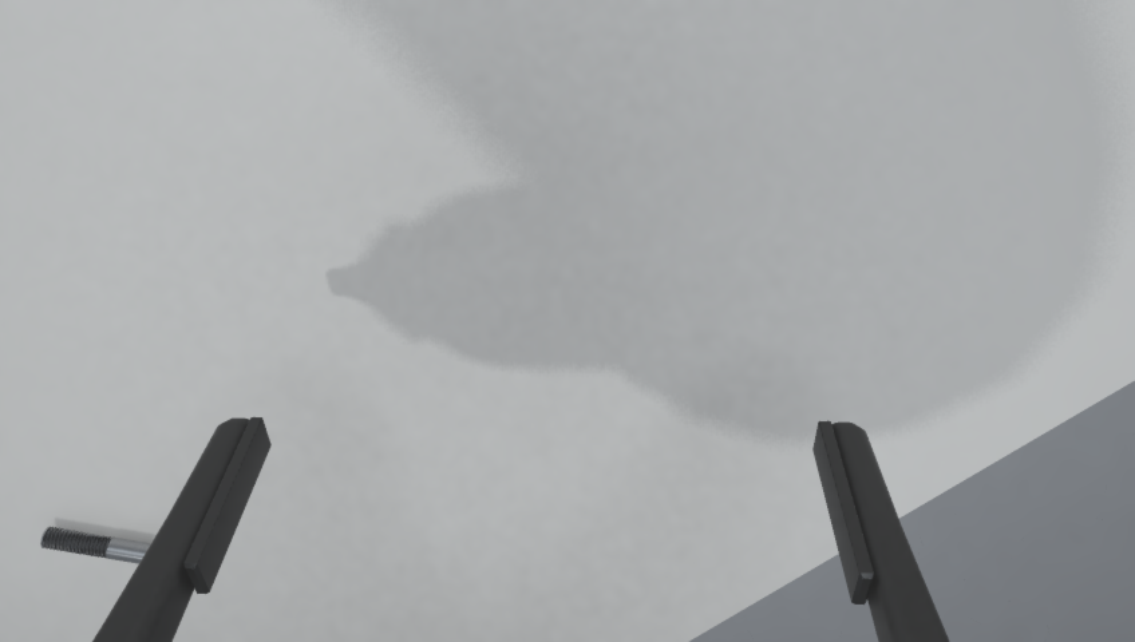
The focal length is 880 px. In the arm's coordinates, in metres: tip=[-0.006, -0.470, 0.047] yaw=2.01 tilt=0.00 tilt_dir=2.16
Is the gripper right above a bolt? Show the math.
Bolt: pixel (94, 545)
Where the gripper would land: (550, 281)
Offset right in the image ~ -0.105 m
Offset up in the image ~ -0.069 m
Image right, in the arm's axes = (cos(yaw), sin(yaw)) = (cos(2.01), sin(2.01)) = (-0.425, 0.905)
Image up, in the arm's axes = (-sin(yaw), cos(yaw)) = (-0.905, -0.425)
Move = offset right * image right + offset up * image up = -0.105 * (-0.425, 0.905) + (-0.069) * (-0.905, -0.425) = (0.107, -0.066) m
Target = tip + move = (-0.006, -0.470) + (0.107, -0.066) = (0.101, -0.536) m
Distance to move = sqrt(0.107**2 + (-0.066)**2) = 0.126 m
Lined up (within 0.02 m)? 0.126 >= 0.02, so no
